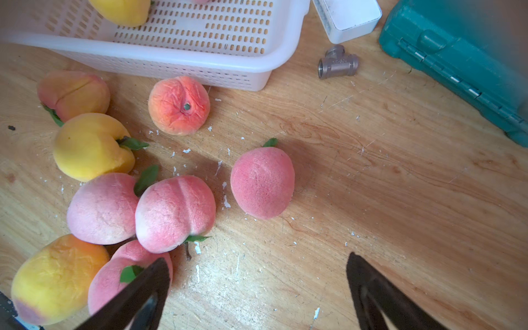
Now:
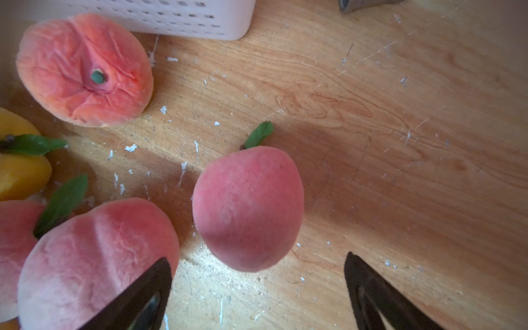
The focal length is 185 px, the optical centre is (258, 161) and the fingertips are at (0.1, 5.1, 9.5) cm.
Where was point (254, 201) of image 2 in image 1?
[267, 168]
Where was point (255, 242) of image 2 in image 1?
[267, 190]
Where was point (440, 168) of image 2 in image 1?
[384, 171]
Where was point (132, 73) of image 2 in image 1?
[203, 105]
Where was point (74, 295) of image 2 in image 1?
[171, 211]
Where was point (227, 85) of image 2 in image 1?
[250, 115]
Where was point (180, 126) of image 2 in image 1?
[219, 138]
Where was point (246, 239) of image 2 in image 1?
[262, 188]
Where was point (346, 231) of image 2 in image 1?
[324, 210]
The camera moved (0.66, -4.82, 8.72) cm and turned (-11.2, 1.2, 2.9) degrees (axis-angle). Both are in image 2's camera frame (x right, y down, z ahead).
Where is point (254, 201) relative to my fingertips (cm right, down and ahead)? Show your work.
Match in image 1: (267, 168)
Lens distortion: small
Without the rotation = (267, 168) rotated by (11.2, -1.2, -2.9) degrees = (263, 131)
Disparity in y = 131 - 201 = -70 px
Pixels from centre = 131 - 161 = -30 px
Depth = (focal length * move down - pixels from centre * move ahead) / disparity = (185 * (-4.82) - (-30) * 8.72) / (-70) = (-891.7 - (-261.6)) / (-70) = -630.1 / (-70) = 9.0 cm
Right of the camera = (x - centre x) * depth / focal length = (254 - 258) * 9.0 / 185 = -0.2 cm
Down from the camera = (y - centre y) * depth / focal length = (201 - 161) * 9.0 / 185 = 1.9 cm
Offset = (right, down, depth) - fingertips = (-0.2, 1.9, 9.0) - (0.1, 5.1, 9.5) = (-0.3, -3.2, -0.5) cm
If I closed now, would that point be between the fingertips? no
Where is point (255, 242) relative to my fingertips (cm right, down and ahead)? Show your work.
Match in image 1: (267, 190)
Lens distortion: small
Without the rotation = (267, 190) rotated by (11.2, -1.2, -2.9) degrees = (264, 153)
Disparity in y = 153 - 242 = -89 px
Pixels from centre = 153 - 161 = -8 px
Depth = (focal length * move down - pixels from centre * move ahead) / disparity = (185 * (-4.82) - (-8) * 8.72) / (-89) = (-891.7 - (-69.76)) / (-89) = -821.94 / (-89) = 9.2 cm
Right of the camera ~ -0.1 cm
Down from the camera ~ 3.8 cm
Offset = (right, down, depth) - fingertips = (-0.1, 3.8, 9.2) - (0.1, 5.1, 9.5) = (-0.2, -1.3, -0.3) cm
If I closed now, would that point be between the fingertips? maybe
